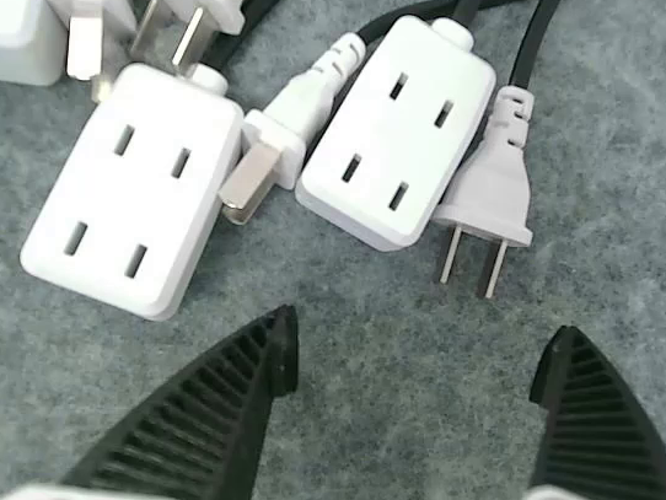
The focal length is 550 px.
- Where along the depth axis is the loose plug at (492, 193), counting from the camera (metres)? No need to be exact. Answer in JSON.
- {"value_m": 0.13}
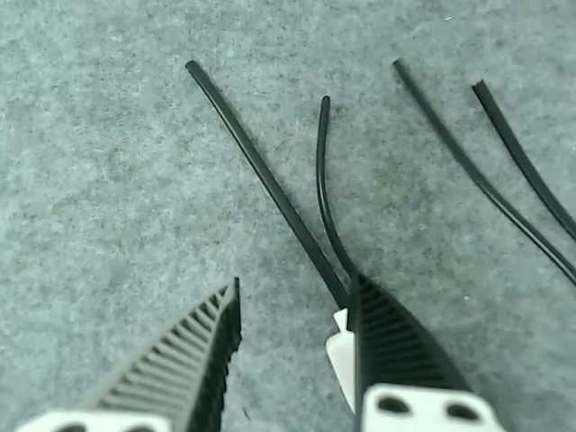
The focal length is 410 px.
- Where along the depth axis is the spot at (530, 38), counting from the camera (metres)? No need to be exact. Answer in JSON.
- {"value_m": 0.18}
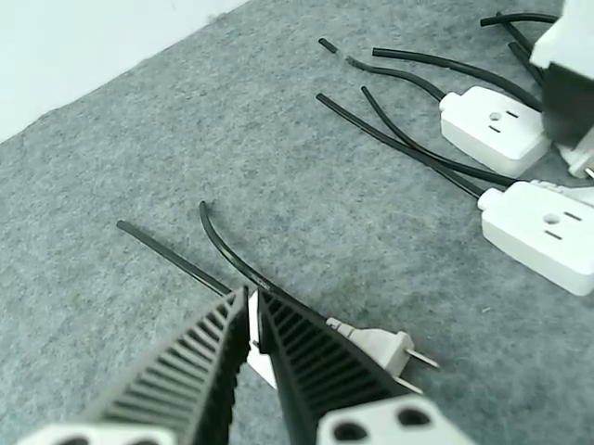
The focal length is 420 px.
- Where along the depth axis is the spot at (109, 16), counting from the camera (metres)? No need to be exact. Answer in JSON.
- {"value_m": 0.37}
